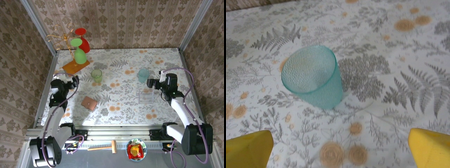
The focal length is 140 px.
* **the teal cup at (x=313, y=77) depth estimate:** 0.246 metres
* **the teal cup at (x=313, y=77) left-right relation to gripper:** left
